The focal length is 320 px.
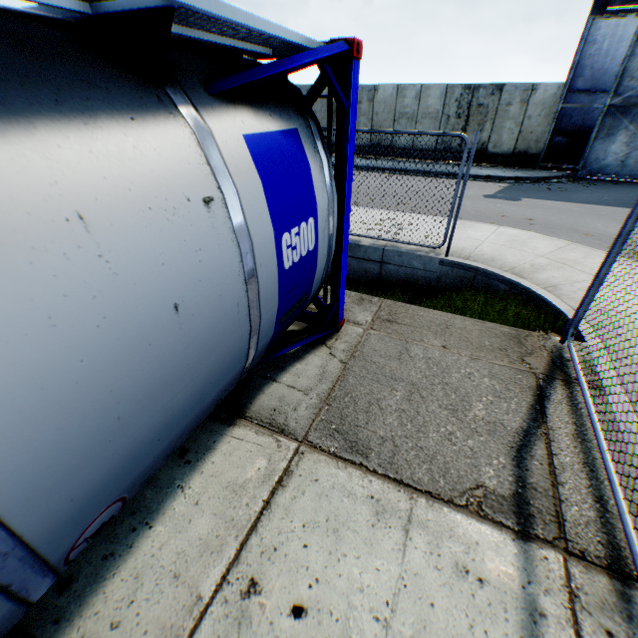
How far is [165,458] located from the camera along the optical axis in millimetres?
2088

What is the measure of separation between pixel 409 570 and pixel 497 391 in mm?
2099

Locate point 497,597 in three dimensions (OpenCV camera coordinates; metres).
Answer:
(1.13, 1.76, 2.01)

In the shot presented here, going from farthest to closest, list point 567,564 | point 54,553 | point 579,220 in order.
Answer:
1. point 579,220
2. point 567,564
3. point 54,553

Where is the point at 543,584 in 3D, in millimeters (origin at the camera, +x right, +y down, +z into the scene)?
(1458, 1723, 2068)

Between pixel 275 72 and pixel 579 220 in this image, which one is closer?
pixel 275 72

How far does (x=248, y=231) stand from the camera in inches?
80.7

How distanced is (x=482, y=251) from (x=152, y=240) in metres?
6.89

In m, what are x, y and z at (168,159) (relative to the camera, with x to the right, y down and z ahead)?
(-0.73, -0.78, 1.56)

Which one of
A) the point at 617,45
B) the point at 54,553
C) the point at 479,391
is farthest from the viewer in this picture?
the point at 617,45

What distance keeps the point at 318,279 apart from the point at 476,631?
2.90 meters

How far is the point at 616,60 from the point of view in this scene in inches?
507

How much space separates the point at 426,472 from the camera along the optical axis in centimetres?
270

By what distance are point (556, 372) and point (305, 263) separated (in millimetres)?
3213

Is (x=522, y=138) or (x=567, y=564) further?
(x=522, y=138)

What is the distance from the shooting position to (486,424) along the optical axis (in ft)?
10.2

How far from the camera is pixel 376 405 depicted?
329 centimetres

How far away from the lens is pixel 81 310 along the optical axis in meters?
1.22

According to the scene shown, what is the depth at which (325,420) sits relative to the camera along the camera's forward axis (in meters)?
3.12

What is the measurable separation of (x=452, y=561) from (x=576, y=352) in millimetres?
3239

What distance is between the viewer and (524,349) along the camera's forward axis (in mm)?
4066

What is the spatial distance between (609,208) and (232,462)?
543 inches

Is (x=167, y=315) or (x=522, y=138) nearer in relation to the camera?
(x=167, y=315)
